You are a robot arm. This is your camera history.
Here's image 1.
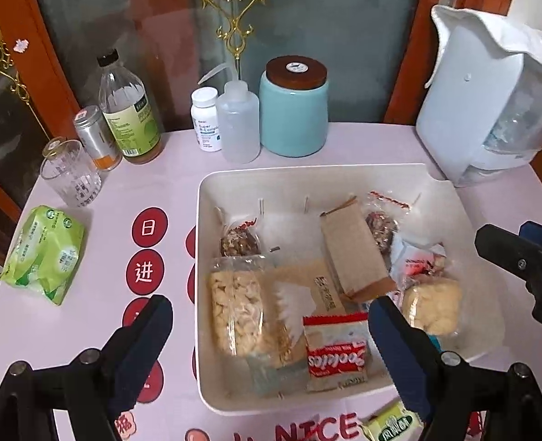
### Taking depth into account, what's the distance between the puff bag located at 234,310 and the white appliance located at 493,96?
0.418 m

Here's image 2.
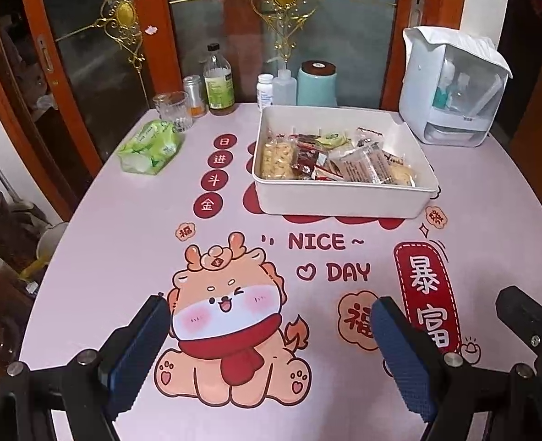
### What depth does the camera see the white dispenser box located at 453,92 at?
0.537 m

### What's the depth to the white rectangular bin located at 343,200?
0.448 m

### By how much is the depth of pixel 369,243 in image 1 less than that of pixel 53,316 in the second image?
0.047 m

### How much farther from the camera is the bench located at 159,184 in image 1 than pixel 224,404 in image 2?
0.114 m

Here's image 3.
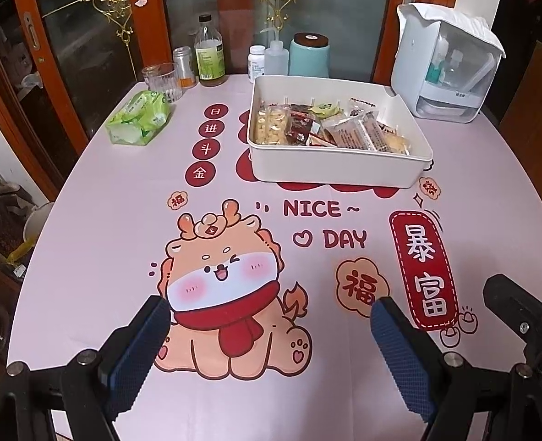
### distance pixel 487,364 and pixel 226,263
0.438 m

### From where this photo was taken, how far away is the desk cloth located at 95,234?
0.414 m

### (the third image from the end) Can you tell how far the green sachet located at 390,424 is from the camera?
0.227 m

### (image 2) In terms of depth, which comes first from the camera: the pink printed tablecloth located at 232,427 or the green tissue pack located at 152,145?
the pink printed tablecloth

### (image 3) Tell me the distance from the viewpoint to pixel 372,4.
0.561 m

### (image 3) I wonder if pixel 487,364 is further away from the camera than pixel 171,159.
no

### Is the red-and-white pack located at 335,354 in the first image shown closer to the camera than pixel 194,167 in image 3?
yes

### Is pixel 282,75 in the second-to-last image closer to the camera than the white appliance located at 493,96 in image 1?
no

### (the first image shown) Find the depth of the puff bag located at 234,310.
0.258 m

